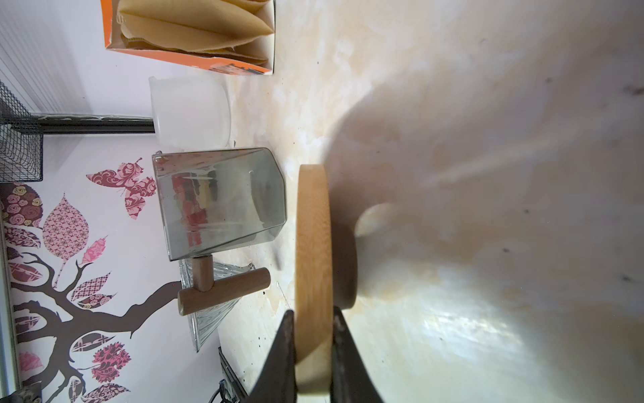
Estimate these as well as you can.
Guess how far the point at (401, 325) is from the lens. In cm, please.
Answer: 12
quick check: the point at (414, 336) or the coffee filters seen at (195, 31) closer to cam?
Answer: point at (414, 336)
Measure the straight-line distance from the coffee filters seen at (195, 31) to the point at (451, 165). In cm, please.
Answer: 21
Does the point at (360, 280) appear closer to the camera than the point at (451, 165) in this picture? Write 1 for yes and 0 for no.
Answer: 0
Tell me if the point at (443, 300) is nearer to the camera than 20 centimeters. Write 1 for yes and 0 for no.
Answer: 1
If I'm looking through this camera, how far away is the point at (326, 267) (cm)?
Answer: 7
